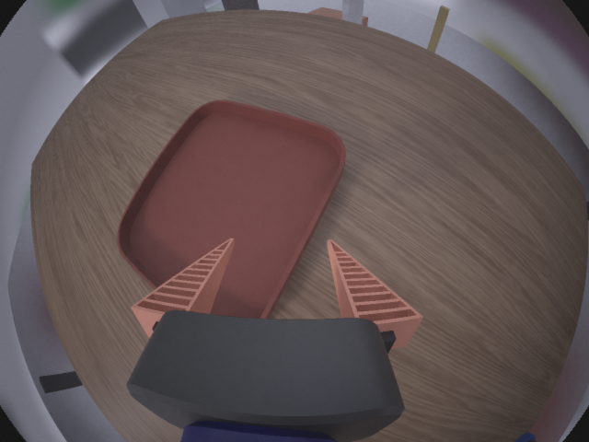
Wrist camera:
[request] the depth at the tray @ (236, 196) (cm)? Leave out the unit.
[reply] 23.4
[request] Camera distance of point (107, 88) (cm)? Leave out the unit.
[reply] 41.7
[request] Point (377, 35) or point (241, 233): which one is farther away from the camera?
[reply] point (377, 35)
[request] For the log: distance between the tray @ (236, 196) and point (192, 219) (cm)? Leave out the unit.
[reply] 5.9
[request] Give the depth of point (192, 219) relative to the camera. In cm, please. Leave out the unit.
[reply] 23.2
